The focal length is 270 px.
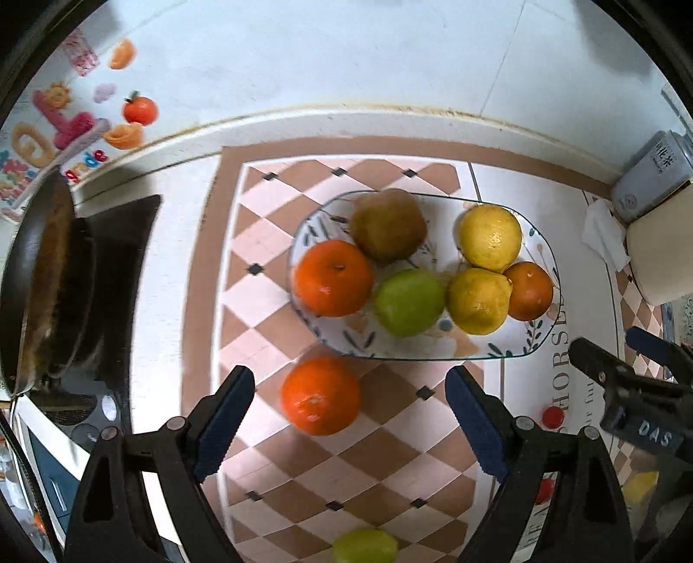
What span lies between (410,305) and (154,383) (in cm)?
29.0

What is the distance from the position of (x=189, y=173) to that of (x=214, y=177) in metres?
0.052

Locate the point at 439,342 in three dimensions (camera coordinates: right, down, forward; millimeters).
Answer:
(80, 43, 224)

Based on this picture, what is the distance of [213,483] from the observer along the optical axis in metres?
0.207

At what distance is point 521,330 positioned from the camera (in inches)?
8.91

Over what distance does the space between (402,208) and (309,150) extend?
178 millimetres

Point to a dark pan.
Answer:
(39, 282)

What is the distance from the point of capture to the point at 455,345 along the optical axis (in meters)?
0.221

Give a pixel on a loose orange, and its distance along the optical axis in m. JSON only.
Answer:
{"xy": [321, 394], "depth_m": 0.186}

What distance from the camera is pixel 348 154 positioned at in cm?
29.7

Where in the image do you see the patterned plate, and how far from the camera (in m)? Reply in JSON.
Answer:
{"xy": [537, 334], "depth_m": 0.214}

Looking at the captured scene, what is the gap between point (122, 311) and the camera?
254mm

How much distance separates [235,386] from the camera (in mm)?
93

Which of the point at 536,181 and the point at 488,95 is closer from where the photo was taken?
the point at 488,95

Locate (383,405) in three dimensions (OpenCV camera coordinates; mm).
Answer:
(32, 103, 228)

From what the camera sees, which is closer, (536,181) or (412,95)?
(412,95)

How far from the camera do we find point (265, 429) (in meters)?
0.224

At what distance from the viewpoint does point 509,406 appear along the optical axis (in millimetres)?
221

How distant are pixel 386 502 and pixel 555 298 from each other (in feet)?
0.892
